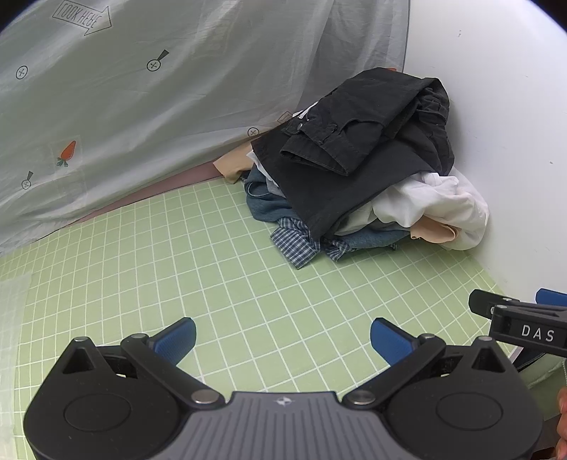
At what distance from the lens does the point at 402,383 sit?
0.208 feet

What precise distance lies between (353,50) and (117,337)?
79.6cm

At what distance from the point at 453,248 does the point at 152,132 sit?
704 mm

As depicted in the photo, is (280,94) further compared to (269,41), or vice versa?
(280,94)

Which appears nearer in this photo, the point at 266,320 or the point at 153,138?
the point at 266,320

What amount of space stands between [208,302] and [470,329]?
467 mm

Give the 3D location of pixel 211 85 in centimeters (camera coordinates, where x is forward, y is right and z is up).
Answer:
(47.2, -15.5, 37.4)

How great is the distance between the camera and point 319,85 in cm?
56.1

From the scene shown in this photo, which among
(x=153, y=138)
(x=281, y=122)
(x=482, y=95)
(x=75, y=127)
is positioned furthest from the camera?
(x=281, y=122)

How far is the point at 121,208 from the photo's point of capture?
0.558 m

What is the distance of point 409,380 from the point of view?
65mm

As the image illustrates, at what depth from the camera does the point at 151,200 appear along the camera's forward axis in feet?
1.895

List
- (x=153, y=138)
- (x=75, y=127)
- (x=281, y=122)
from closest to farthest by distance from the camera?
(x=75, y=127) < (x=153, y=138) < (x=281, y=122)

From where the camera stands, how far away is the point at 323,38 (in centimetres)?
45.9

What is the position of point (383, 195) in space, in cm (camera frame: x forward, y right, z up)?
(40.6, 16.7, 10.0)

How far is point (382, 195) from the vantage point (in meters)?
0.406

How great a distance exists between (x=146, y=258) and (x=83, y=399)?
0.468 meters

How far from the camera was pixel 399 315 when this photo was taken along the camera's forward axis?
40.3 cm

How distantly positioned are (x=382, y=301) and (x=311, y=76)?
542 mm

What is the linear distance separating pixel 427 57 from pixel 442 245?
1.434 feet

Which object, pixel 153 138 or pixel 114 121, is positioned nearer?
pixel 114 121

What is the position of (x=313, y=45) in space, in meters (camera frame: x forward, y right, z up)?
(0.445, 0.068, 0.470)

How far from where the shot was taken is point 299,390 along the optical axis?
32.4 centimetres
